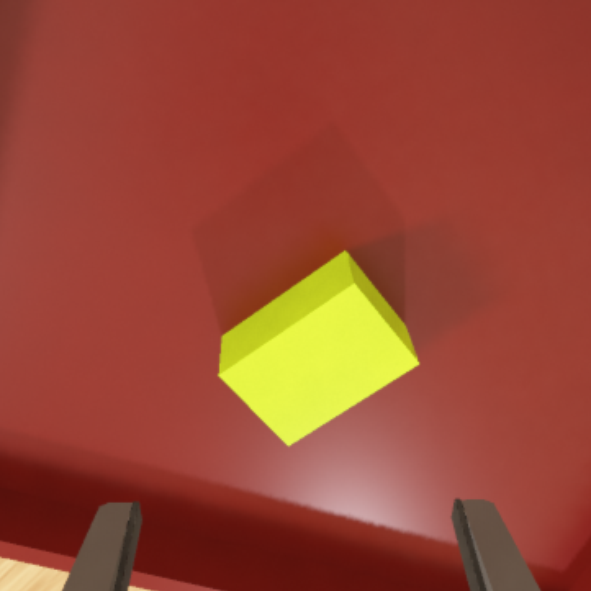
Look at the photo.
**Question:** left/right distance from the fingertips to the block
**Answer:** It comes to 0.8 cm right.

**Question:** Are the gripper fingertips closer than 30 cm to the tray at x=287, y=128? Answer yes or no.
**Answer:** Yes.

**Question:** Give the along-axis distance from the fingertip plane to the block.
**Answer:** Approximately 7.6 cm.

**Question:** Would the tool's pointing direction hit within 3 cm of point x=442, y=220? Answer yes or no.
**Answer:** No.

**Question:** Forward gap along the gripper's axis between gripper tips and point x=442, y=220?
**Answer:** 10.2 cm from the fingertips.

